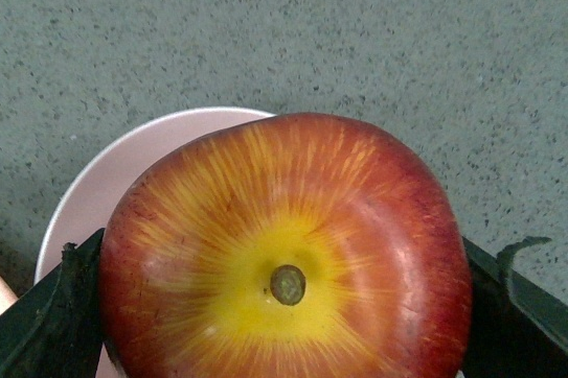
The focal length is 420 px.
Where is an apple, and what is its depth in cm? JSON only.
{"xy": [282, 272], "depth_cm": 7.1}
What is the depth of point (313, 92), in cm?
21.3
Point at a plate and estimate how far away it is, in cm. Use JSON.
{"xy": [88, 204], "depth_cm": 14.0}
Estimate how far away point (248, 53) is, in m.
0.22
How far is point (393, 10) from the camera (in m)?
0.24
